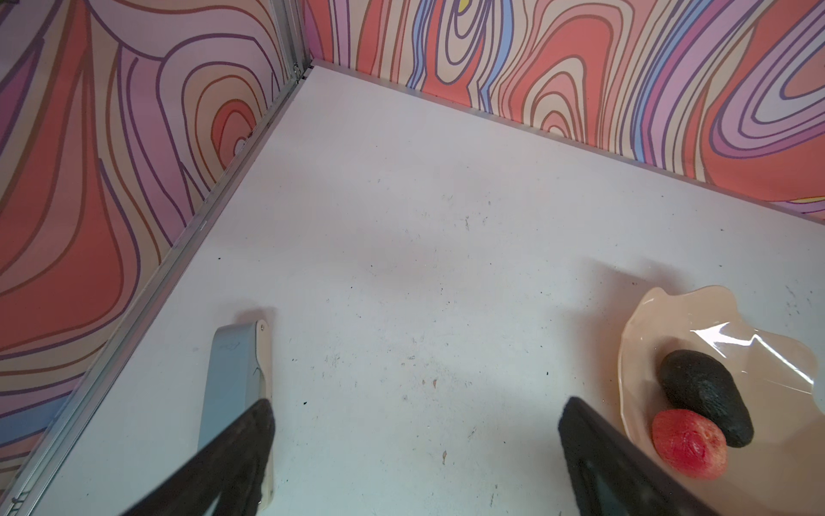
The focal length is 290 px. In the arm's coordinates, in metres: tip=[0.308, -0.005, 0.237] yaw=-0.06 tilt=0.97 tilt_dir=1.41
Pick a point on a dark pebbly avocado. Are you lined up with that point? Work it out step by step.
Dark pebbly avocado: pixel (697, 382)
Where the gripper would land, going straight down: (378, 421)
Error right in the picture ~ 0.326 m
Error up in the picture ~ 0.030 m
Picture right, in the arm's axes = (cos(yaw), sin(yaw)) = (cos(-0.06), sin(-0.06)) = (0.998, -0.060)
Picture up, in the arm's axes = (-sin(yaw), cos(yaw)) = (0.060, 0.998)
Move = error right * picture right + error up * picture up = 0.326 * (0.998, -0.060) + 0.030 * (0.060, 0.998) = (0.327, 0.010) m
New position = tip + move = (0.308, -0.005) + (0.327, 0.010) = (0.635, 0.005) m
Length of the move = sqrt(0.327**2 + 0.010**2) = 0.327 m
Lined up (within 0.02 m)? 0.327 >= 0.02, so no
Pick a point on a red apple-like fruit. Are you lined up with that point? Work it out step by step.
Red apple-like fruit: pixel (689, 439)
Where the gripper would land, going straight down: (378, 421)
Error right in the picture ~ 0.296 m
Error up in the picture ~ -0.018 m
Picture right, in the arm's axes = (cos(yaw), sin(yaw)) = (cos(-0.06), sin(-0.06)) = (0.998, -0.060)
Picture up, in the arm's axes = (-sin(yaw), cos(yaw)) = (0.060, 0.998)
Move = error right * picture right + error up * picture up = 0.296 * (0.998, -0.060) + (-0.018) * (0.060, 0.998) = (0.294, -0.036) m
New position = tip + move = (0.308, -0.005) + (0.294, -0.036) = (0.602, -0.041) m
Length of the move = sqrt(0.294**2 + (-0.036)**2) = 0.296 m
Lined up (within 0.02 m)? 0.296 >= 0.02, so no
